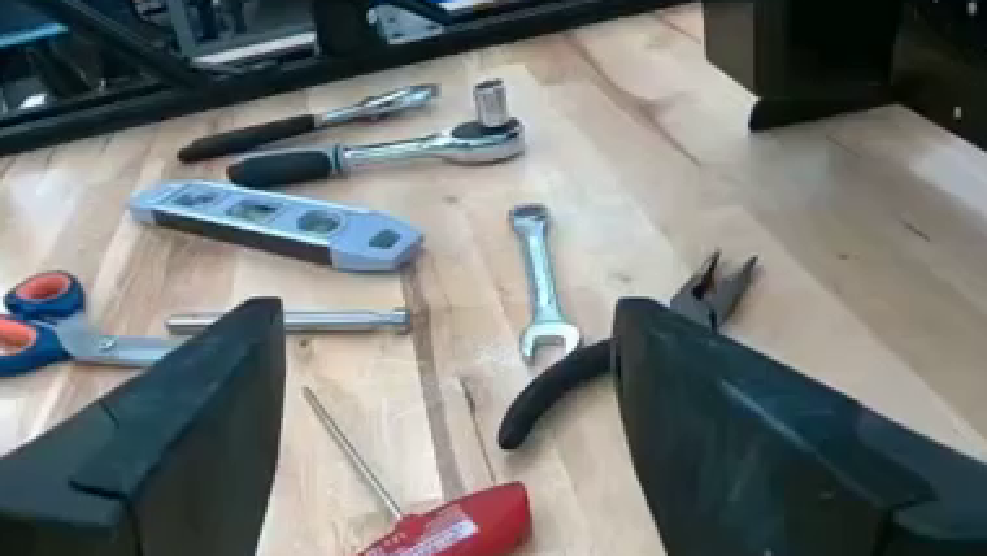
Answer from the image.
Operator: Which is safer from a crop that removes the top part of the photo, the dark-handled pliers @ <707, 300> or the thin metal rod @ <364, 474>?
Robot: The thin metal rod.
Operator: If the wrench @ <551, 326> were pushed straight away from the thin metal rod @ <364, 474>, which way would it move from the camera's view, left or right?
Robot: Right.
Operator: With the gripper at the image centre, which of its sides is less likely to bump the dark-handled pliers @ <707, 300>, left or right?
Robot: Left.
Operator: If a tool must reach the thin metal rod @ <364, 474> from the side facing the wrench @ <551, 326>, is that right or left, from the camera's view?
Robot: Right.
Operator: Dragging the dark-handled pliers @ <707, 300> to the right in the image: away from the centre or toward the centre?
Robot: Away from the centre.
